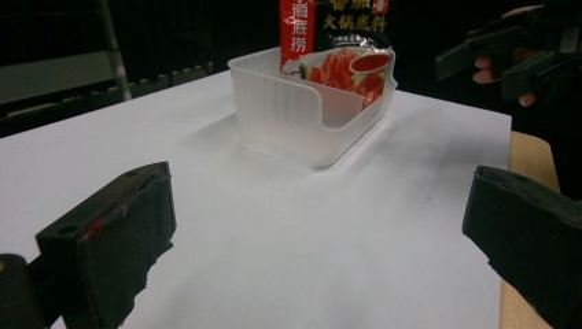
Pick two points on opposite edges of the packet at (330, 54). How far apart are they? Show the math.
Real size ≈ 13.6 cm
Edge pixels: (282, 54), (389, 54)
Size in pixels = 389 - 282 = 107 px
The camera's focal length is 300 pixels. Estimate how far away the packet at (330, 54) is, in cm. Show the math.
Distance = focal length × real size / size in pixels = 300 × 13.6 / 107 = 38.1 cm
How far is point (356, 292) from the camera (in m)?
0.205
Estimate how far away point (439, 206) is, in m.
0.289
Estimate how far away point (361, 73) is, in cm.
37.7
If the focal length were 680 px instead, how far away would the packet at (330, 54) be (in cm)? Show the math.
Distance = focal length × real size / size in pixels = 680 × 13.6 / 107 = 86.4 cm
